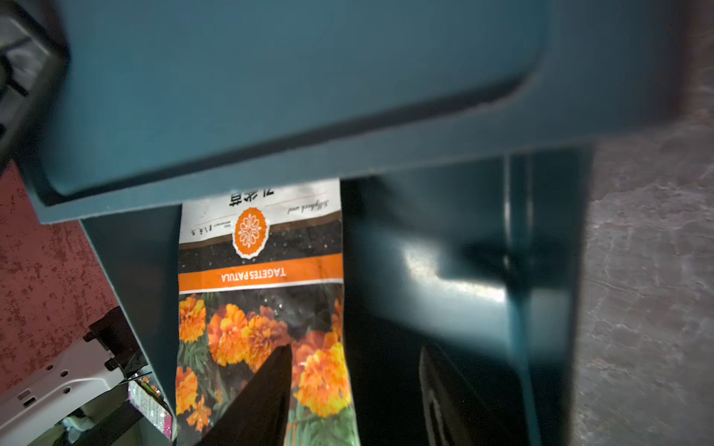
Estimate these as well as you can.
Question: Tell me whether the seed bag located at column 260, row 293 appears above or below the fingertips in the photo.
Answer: above

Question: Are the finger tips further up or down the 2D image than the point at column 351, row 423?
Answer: up

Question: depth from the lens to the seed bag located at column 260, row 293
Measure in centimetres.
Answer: 12.6 cm

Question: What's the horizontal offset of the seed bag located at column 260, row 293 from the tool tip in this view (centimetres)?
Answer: 4.7 cm left

